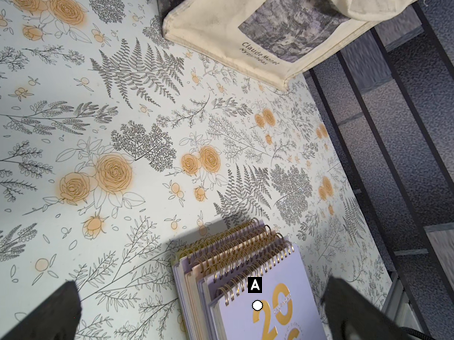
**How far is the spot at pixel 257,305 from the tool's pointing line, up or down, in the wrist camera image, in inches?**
down by 6.0 inches

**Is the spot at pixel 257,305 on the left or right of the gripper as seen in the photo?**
right

